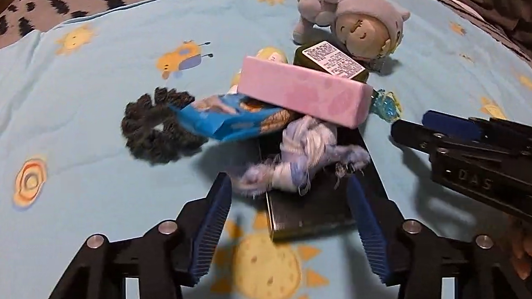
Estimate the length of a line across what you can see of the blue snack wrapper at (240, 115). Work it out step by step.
Real size ≈ 6.2 cm
Edge pixels: (179, 122), (289, 111)
Apparent size = √((289 − 179)² + (122 − 111)²) = 111 px
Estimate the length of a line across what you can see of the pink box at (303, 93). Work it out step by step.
Real size ≈ 2.5 cm
Edge pixels: (299, 112), (310, 69)
Apparent size = √((310 − 299)² + (112 − 69)²) = 44 px
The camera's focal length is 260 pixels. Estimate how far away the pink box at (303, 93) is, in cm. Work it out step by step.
Distance = focal length × real size / apparent size = 260 × 2.5 / 44 = 14.8 cm
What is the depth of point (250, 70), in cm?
15.6
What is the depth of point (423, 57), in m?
0.306
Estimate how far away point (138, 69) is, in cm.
22.0
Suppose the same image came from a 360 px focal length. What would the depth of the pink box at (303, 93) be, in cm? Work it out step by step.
Distance = focal length × real size / apparent size = 360 × 2.5 / 44 = 20.5 cm
